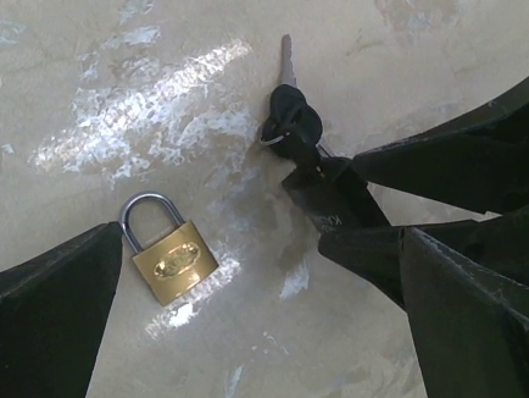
Which way is the padlock seen at (172, 265) from the fingertips, left or right, and how far (millimeters)? Return JSON. Positive means right. Answer: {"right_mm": -50}
Along the gripper's forward direction, how far do the fingertips have left to the padlock seen at (172, 265) (millimeters)? Return JSON. Answer: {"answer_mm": 43}
